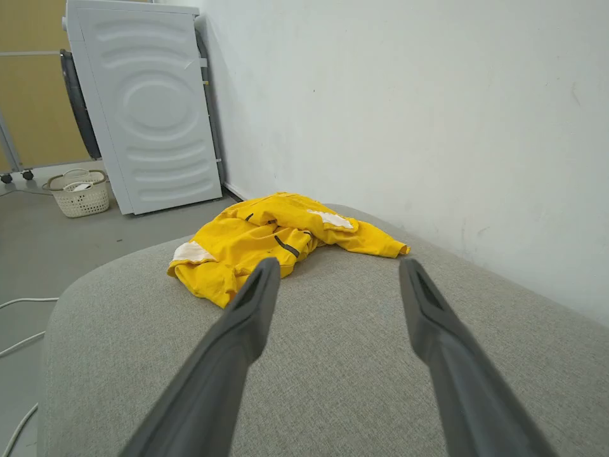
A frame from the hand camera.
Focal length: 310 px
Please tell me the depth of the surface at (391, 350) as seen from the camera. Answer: About 27.2 centimeters
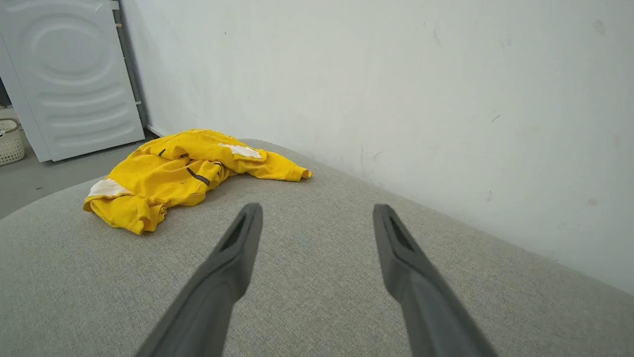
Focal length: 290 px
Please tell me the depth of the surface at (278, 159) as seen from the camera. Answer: About 49.2 centimeters
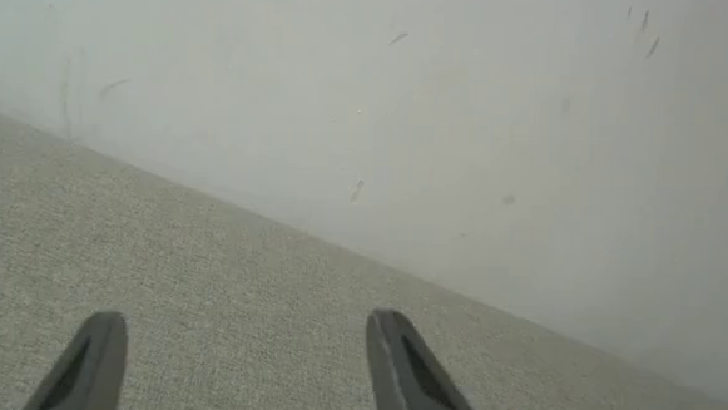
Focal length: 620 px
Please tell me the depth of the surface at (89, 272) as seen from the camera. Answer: About 26.1 centimeters
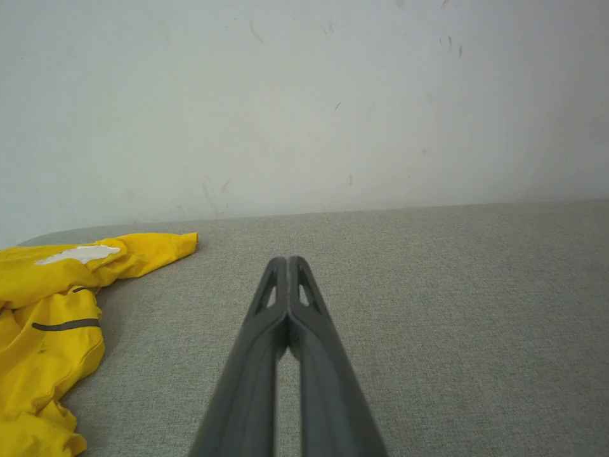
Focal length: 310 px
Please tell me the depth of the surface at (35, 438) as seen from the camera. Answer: About 17.5 centimeters
